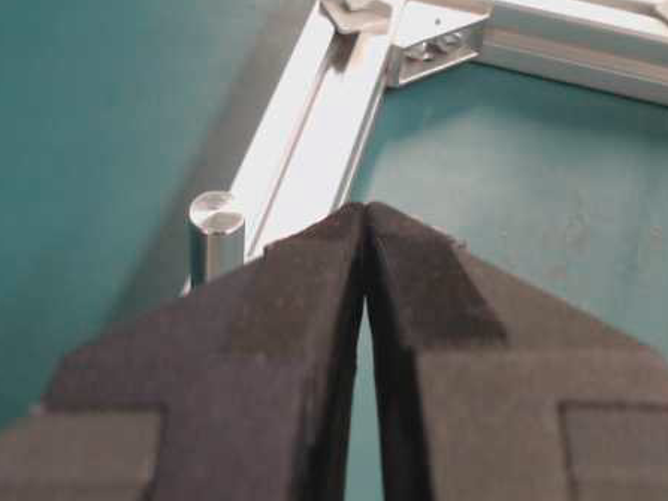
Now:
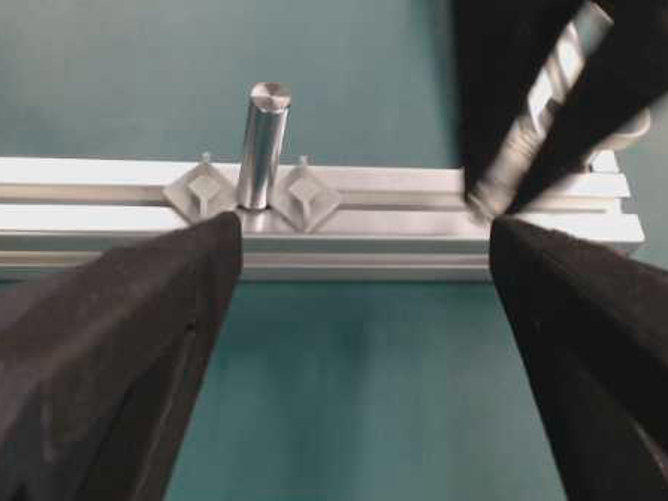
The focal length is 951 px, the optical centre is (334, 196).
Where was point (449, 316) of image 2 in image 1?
out of view
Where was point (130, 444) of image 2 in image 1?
on the gripper
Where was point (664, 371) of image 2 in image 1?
on the gripper
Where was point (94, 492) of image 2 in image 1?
on the gripper
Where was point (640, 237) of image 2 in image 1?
out of view
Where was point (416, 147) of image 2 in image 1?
out of view
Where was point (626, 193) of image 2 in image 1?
out of view
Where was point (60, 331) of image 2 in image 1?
on the gripper
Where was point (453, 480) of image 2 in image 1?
out of view
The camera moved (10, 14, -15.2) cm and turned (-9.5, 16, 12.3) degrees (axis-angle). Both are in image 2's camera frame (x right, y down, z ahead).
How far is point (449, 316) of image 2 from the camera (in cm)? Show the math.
Same point in image 1: out of view, so can't triangulate
Depth ≈ 34.1 cm
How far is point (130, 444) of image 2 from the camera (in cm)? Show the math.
Same point in image 1: it moves with the camera, so can't triangulate
Depth ≈ 12.8 cm
